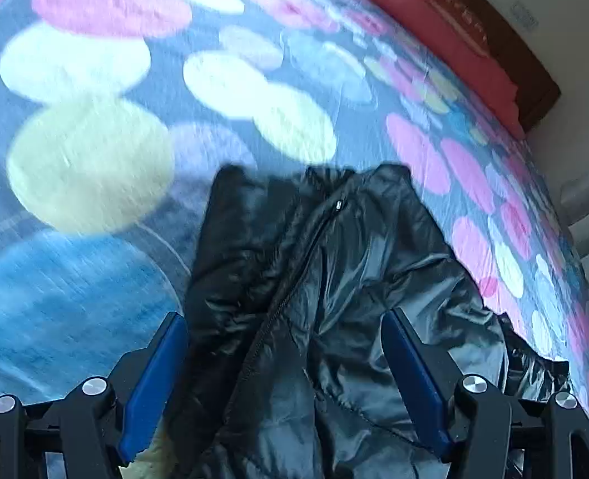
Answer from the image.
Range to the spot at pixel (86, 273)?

14.5 cm

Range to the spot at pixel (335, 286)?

16.5 cm

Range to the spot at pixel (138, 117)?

20.3 cm

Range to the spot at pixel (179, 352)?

10.3 cm

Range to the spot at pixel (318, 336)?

15.1 cm

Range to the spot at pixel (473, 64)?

115.6 cm

